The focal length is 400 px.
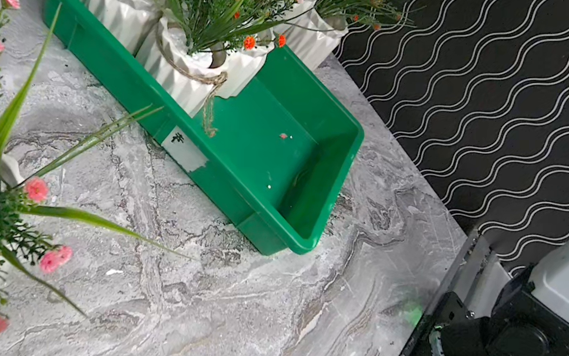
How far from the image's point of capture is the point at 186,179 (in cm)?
41.1

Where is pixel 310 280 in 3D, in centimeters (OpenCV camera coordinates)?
(2.3, 10.9, 46.5)

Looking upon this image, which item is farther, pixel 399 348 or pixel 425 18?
pixel 425 18

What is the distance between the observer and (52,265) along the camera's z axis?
15.7 centimetres

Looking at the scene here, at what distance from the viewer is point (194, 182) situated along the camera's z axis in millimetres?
415

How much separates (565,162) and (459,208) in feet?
0.537

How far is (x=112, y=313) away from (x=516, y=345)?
0.411 meters

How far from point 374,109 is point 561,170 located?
0.971ft

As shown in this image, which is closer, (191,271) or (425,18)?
(191,271)

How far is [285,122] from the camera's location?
0.585 m

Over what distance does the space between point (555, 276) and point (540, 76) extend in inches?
14.08

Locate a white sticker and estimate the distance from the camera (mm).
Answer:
[185, 147], 389 mm

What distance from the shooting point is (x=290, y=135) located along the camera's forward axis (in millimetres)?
575

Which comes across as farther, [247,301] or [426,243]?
[426,243]

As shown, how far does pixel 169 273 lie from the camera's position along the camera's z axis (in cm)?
34.8

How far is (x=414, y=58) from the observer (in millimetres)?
784

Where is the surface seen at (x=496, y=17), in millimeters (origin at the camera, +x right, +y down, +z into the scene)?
(310, -230, 704)

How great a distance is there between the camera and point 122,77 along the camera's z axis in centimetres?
37.3
